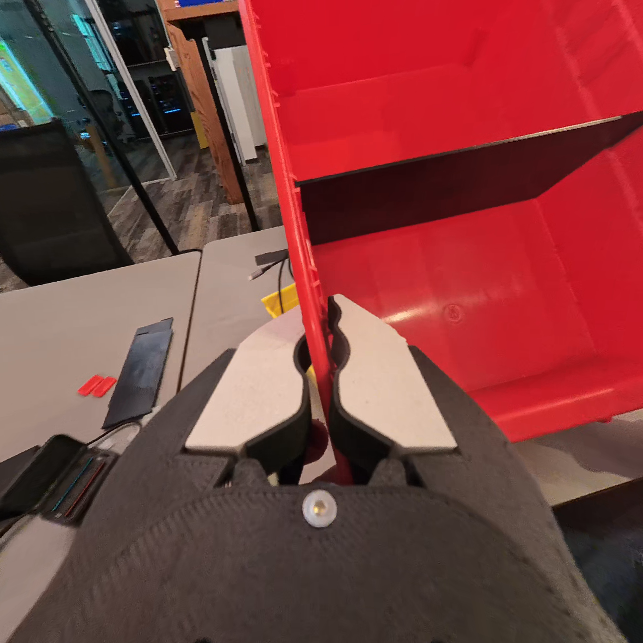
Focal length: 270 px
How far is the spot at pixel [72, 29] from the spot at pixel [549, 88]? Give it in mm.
I'd say 5691mm.
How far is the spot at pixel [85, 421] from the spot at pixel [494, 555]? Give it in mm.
I'd say 564mm.
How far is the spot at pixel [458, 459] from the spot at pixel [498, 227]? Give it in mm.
I'd say 205mm.
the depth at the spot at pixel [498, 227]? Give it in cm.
20.5cm or so.
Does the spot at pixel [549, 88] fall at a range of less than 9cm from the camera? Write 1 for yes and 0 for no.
0
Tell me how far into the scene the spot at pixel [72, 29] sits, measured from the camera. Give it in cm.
334.0cm.
